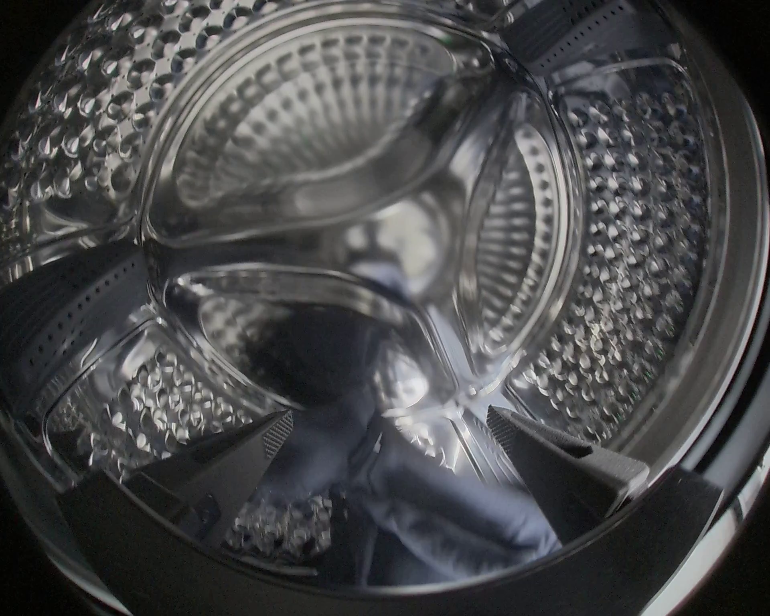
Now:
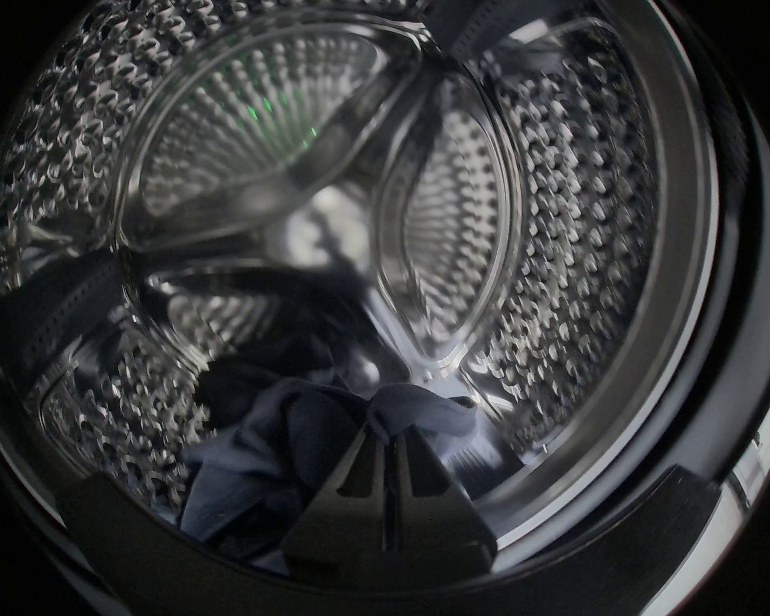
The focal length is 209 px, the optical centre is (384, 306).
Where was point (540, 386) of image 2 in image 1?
[589, 406]
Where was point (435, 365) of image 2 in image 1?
[483, 381]
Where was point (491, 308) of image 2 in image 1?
[541, 325]
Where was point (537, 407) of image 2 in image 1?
[586, 426]
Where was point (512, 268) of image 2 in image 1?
[565, 287]
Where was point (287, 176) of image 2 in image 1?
[359, 174]
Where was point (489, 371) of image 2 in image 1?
[536, 388]
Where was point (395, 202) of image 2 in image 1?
[472, 214]
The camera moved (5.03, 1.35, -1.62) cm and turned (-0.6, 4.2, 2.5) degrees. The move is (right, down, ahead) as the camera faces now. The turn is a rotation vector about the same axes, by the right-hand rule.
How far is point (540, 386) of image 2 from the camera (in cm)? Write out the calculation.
Same point in image 1: (589, 406)
Lens distortion: too large to triangulate
Estimated depth ≈ 20.7 cm
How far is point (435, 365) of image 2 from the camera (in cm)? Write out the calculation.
Same point in image 1: (483, 381)
Lens distortion: too large to triangulate
Estimated depth ≈ 30.6 cm
